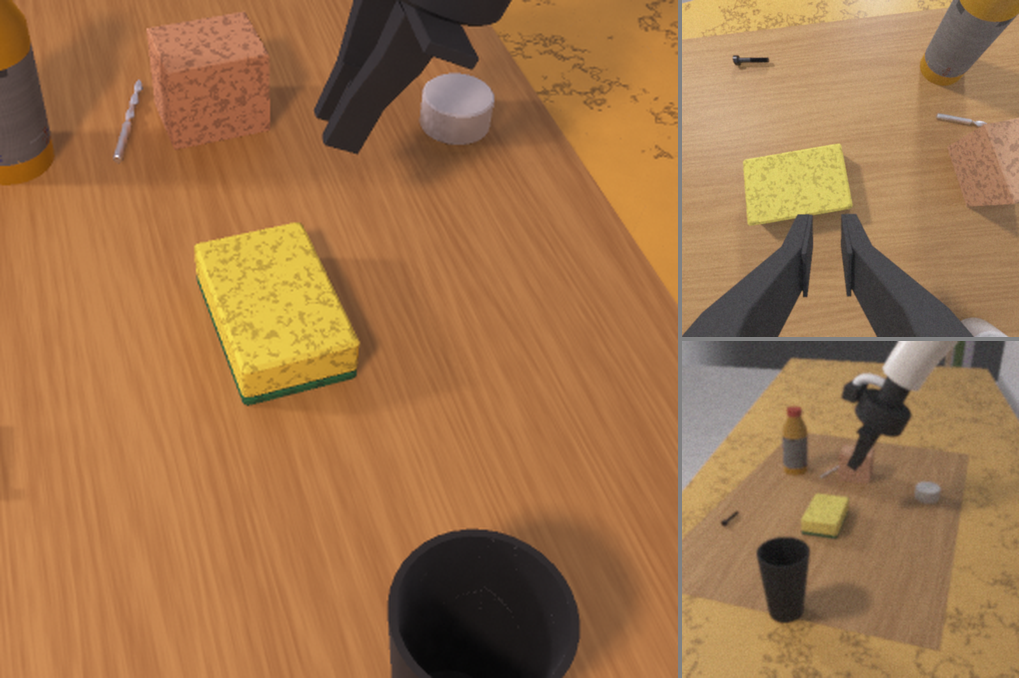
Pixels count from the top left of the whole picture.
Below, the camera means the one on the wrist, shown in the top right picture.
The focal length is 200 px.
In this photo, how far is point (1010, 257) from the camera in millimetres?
210

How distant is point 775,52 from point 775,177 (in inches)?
6.52

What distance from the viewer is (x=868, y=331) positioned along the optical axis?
0.188 m

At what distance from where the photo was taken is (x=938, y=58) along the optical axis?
0.217 m

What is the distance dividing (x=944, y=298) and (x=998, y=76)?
9.78 inches

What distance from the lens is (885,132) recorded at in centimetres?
23.1

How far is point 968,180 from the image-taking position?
8.11 inches

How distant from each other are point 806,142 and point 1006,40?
27.1 centimetres

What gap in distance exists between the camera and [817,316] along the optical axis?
0.187 m

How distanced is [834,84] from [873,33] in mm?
85

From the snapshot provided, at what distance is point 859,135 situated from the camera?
22.8 cm

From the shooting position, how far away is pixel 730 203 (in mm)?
203

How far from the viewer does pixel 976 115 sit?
24.1cm

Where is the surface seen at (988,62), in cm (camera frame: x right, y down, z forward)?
(16.0, -12.5, 25.7)

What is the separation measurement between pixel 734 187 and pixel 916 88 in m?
0.233

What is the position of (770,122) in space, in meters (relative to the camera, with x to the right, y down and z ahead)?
(-0.092, -0.053, 0.225)

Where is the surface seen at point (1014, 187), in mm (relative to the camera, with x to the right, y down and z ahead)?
(120, 14, 163)
